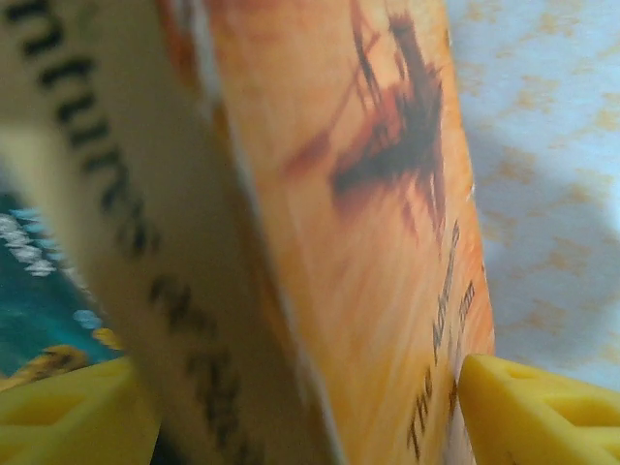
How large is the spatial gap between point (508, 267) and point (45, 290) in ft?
1.82

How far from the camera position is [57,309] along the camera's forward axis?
0.870ft

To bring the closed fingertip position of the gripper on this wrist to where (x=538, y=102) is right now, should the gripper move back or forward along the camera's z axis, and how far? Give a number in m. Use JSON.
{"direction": "forward", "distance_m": 0.405}

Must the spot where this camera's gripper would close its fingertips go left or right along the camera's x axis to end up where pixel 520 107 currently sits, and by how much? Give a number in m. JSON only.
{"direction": "right", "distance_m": 0.280}

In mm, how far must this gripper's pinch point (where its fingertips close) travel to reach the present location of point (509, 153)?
530

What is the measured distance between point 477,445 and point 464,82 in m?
0.55

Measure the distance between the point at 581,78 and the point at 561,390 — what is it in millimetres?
540

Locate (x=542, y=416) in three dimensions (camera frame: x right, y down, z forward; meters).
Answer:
(0.039, 0.032, 0.064)

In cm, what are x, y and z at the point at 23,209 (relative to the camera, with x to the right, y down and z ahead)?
(-21.6, -1.5, 28.0)

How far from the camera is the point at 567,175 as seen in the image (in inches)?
19.52

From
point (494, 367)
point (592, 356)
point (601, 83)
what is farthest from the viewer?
point (592, 356)

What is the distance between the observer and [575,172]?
491 mm

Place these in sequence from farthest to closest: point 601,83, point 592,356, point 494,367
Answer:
point 592,356, point 601,83, point 494,367

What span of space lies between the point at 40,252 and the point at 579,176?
594mm

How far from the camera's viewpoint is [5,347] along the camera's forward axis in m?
0.23

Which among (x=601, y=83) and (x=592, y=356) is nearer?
(x=601, y=83)

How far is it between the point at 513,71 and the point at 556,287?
0.30 m

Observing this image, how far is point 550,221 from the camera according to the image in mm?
514

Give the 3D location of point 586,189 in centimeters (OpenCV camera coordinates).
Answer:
(35.5, -5.2, 48.8)

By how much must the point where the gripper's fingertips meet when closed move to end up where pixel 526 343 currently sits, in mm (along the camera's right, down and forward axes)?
(314, 133, 462)

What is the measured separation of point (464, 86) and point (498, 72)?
0.05 meters

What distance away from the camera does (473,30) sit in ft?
1.71

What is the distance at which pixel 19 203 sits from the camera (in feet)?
0.92

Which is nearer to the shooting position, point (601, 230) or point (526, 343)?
point (601, 230)

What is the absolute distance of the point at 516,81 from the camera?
0.51 meters

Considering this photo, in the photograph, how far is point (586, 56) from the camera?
0.47m

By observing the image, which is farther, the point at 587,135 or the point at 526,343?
the point at 526,343
